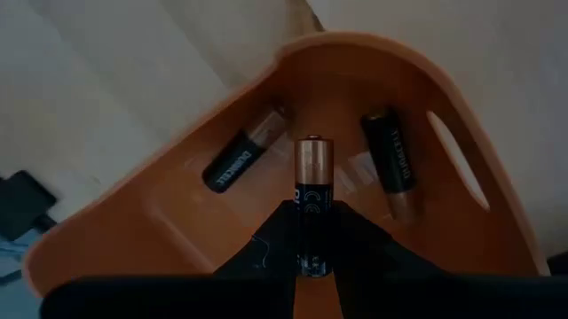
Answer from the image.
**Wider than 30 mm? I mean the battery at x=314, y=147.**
no

